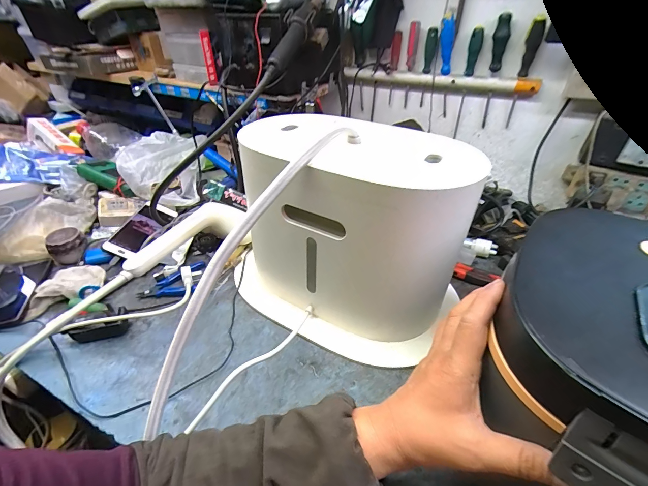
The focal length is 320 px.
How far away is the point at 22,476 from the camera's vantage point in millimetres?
202

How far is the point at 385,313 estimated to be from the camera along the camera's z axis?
0.45 m

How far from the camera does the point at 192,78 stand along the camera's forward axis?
0.73 meters

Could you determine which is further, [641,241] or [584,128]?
[584,128]

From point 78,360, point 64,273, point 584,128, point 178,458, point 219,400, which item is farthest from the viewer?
point 584,128

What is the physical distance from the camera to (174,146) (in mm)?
788

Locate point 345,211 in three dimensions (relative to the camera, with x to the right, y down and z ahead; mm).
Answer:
(25, -37, 375)

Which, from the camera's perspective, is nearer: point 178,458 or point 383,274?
point 178,458

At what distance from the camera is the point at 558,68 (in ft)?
2.06

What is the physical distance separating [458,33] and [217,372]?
30.80 inches

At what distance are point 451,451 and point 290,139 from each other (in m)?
0.43

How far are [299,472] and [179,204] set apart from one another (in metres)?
0.64

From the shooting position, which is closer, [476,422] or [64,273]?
[476,422]

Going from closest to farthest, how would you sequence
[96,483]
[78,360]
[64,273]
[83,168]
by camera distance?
1. [96,483]
2. [78,360]
3. [64,273]
4. [83,168]

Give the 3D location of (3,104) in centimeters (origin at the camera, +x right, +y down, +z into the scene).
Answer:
(-100.5, -43.2, 98.7)

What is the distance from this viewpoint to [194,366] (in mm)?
446

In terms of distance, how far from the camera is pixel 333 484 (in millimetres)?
245

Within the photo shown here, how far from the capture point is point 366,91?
0.83 metres

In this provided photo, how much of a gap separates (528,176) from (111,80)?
1.06 m

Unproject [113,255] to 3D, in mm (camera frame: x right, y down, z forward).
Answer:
(-418, 26, 621)

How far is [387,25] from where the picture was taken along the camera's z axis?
70.6cm

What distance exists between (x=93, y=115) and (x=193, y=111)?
44.1 cm

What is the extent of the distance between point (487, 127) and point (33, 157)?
1132 millimetres
